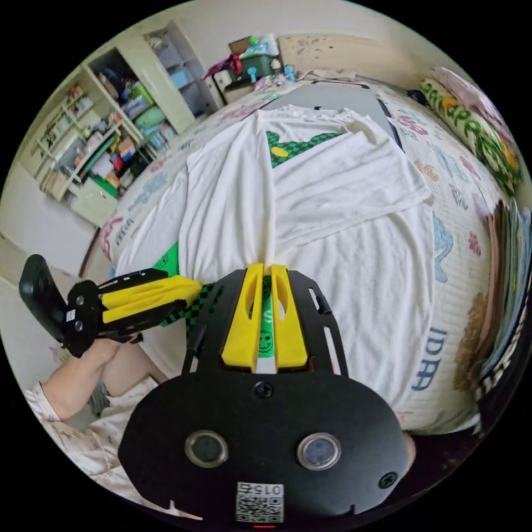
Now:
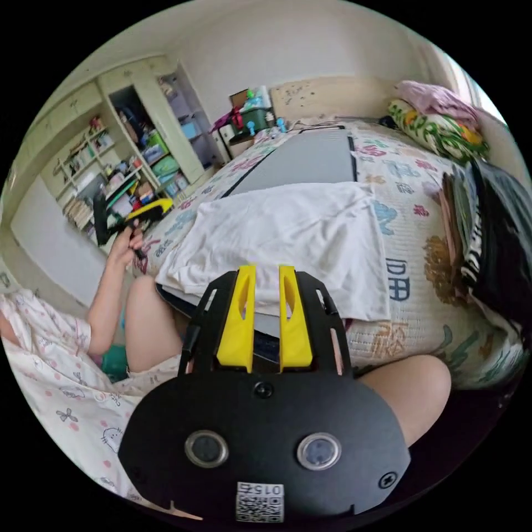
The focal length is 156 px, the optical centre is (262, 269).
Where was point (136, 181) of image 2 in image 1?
[116, 138]
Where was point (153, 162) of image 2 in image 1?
[136, 115]
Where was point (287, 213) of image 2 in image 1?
[299, 211]
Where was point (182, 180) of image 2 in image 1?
[169, 130]
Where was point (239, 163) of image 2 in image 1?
[232, 110]
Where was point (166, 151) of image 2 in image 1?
[151, 102]
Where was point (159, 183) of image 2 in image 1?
[142, 136]
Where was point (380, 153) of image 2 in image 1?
[422, 130]
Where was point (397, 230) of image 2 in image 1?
[451, 275]
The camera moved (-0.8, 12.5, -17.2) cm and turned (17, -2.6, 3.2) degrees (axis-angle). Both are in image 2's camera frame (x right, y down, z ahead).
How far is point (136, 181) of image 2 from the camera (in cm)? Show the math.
Same point in image 1: (116, 138)
Lens distortion: too large to triangulate
Depth by eye ≈ 181.4 cm
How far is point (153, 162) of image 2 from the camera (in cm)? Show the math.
Same point in image 1: (136, 115)
Lens distortion: too large to triangulate
Depth by eye ≈ 184.7 cm
